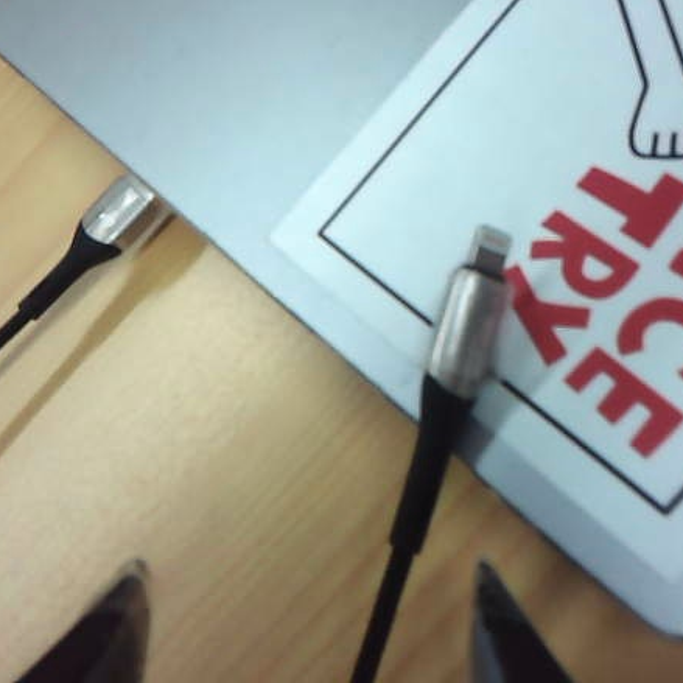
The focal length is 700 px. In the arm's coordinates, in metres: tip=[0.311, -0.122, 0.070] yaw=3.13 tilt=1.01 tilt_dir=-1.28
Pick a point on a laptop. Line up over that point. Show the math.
Laptop: pixel (249, 77)
Where the gripper would land: (363, 602)
Gap right in the image ~ -0.025 m
Gap up in the image ~ 0.107 m
Image right, in the arm's axes = (cos(yaw), sin(yaw)) = (cos(3.13), sin(3.13)) = (-1.000, 0.012)
Image up, in the arm's axes = (-sin(yaw), cos(yaw)) = (-0.012, -1.000)
Move = gap right * image right + gap up * image up = -0.025 * (-1.000, 0.012) + 0.107 * (-0.012, -1.000) = (0.024, -0.107) m
Goal = tip + move = (0.311, -0.122) + (0.024, -0.107) = (0.335, -0.229) m
Length of the move = sqrt(0.024**2 + (-0.107)**2) = 0.110 m
Lined up already (within 0.02 m)? 0.110 >= 0.02, so no
